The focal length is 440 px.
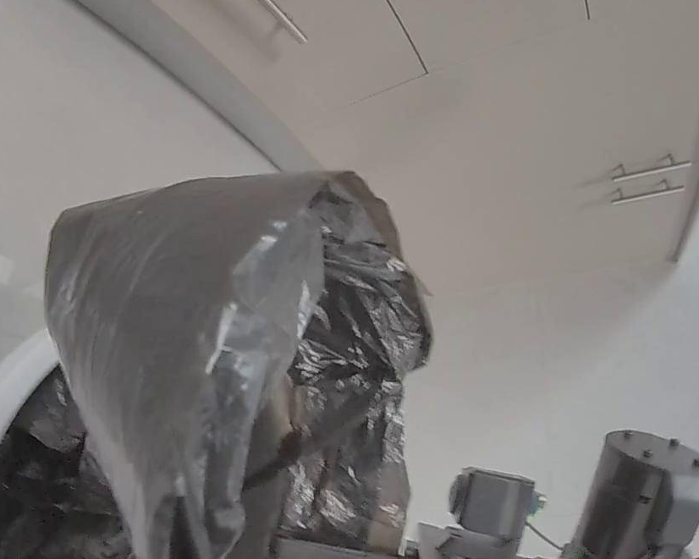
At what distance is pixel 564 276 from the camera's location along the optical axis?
1199 millimetres

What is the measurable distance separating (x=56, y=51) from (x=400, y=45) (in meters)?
0.432

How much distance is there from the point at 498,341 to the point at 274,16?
0.983 meters

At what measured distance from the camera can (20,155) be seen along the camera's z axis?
359 millimetres

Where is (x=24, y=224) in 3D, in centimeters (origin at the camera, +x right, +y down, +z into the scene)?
(-31.4, -6.4, 35.2)

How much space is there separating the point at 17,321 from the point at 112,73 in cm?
37.3

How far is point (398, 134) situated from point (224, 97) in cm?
27.8

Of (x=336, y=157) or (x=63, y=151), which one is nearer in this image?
(x=63, y=151)

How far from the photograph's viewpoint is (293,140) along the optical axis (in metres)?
0.748

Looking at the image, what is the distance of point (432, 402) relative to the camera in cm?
121.2

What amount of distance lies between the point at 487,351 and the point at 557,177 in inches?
21.10

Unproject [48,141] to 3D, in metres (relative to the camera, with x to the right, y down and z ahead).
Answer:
(-0.315, -0.165, 0.395)

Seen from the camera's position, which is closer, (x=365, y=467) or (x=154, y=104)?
(x=365, y=467)

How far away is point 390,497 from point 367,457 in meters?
0.027

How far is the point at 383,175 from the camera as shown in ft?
2.664

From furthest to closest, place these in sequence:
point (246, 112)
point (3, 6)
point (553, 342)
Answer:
1. point (553, 342)
2. point (246, 112)
3. point (3, 6)

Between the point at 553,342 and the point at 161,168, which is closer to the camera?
the point at 161,168

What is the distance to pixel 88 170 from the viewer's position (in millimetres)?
441

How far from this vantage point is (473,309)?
1277 mm

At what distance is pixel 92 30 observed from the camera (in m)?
0.484

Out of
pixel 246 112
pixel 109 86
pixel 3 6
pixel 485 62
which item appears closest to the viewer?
pixel 3 6

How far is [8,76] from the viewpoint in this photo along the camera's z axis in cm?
35.7

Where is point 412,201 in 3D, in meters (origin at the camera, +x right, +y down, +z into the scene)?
(0.125, -0.149, 0.891)
